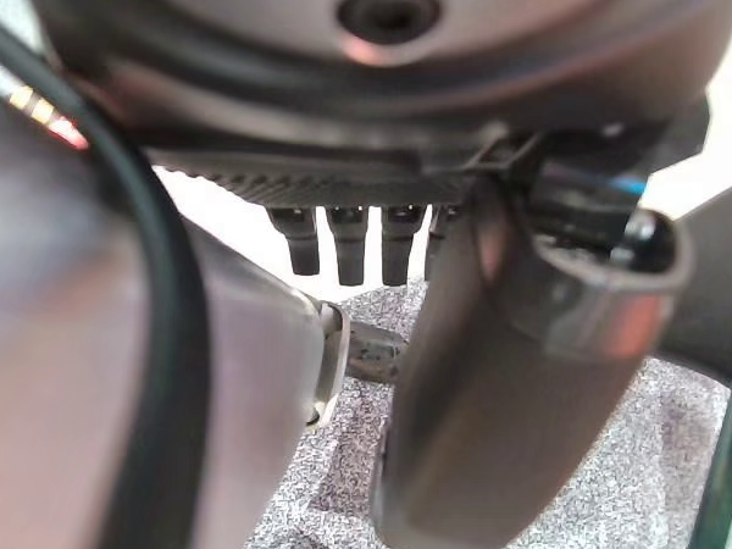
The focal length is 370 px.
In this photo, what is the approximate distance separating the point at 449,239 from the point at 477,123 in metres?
0.025

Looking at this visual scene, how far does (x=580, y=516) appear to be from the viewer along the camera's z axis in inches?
17.42

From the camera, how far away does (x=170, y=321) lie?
0.072 metres

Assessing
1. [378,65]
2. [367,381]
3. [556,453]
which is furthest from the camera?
[367,381]

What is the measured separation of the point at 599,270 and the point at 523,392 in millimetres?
25

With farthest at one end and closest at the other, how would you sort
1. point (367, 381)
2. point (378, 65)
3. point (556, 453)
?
point (367, 381), point (556, 453), point (378, 65)

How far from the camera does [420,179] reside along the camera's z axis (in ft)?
0.228

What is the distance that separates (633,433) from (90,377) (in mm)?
607

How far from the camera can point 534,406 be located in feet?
0.216

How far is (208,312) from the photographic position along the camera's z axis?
82mm

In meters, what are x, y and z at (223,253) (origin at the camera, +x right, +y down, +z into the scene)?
(-0.036, -0.005, 0.095)

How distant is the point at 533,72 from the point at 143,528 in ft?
0.303

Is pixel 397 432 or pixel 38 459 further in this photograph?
pixel 397 432

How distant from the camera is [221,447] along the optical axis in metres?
0.087

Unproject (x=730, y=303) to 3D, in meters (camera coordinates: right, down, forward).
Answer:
(0.195, 0.015, 0.190)

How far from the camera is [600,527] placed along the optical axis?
1.446 feet

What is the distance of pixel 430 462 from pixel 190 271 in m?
0.065

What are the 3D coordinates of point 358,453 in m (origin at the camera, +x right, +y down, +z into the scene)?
(-0.010, 0.226, 0.456)

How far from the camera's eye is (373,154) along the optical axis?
63mm

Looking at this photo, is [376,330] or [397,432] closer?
[397,432]

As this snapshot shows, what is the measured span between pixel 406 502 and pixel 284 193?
0.079m

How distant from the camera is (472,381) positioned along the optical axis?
65 millimetres

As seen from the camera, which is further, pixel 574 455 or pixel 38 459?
pixel 574 455
